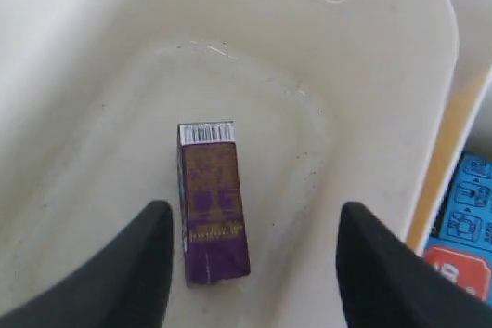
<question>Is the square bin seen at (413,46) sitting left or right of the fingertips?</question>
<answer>right</answer>
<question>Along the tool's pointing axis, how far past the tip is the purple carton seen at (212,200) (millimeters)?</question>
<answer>around 106 mm</answer>
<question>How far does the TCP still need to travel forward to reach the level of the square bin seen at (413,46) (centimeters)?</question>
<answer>around 10 cm</answer>
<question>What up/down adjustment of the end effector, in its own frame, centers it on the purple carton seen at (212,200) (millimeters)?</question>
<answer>55 mm down</answer>
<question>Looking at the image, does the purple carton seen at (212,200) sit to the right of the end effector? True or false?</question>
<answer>false</answer>
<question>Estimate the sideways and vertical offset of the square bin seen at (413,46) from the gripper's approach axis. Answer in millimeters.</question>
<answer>68 mm right; 27 mm up</answer>
